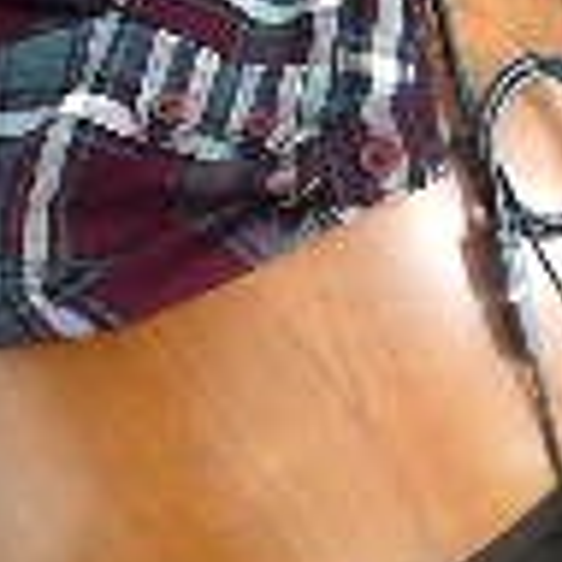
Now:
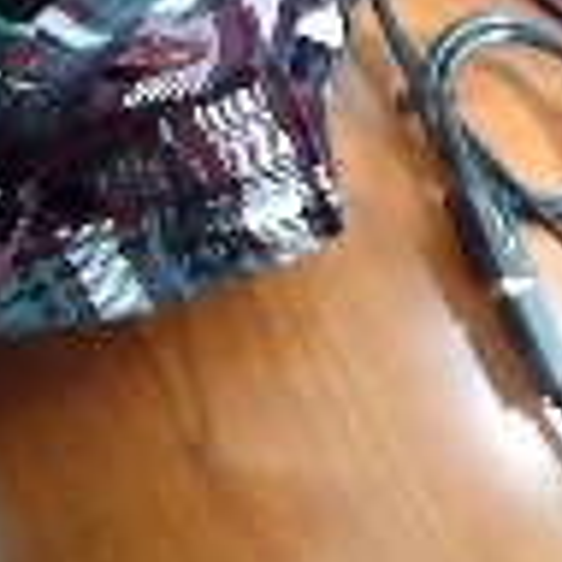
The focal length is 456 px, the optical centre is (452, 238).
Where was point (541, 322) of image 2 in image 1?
[527, 318]
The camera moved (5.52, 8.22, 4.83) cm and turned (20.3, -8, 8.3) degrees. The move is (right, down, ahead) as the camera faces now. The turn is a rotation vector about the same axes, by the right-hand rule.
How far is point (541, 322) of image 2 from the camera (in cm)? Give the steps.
Same point in image 1: (527, 318)
Lens distortion: small
With the camera's turn undone = (527, 318) rotated by (-20.3, 8, -8.3) degrees = (636, 491)
Disparity in y = 491 - 322 = 169 px
Pixels from centre = 491 - 238 = 253 px
Depth = (focal length * move down - pixels from centre * move ahead) / disparity = (456 * 8.22 - 253 * 4.83) / 169 = (3748.32 - 1221.99) / 169 = 2526.33 / 169 = 14.9 cm
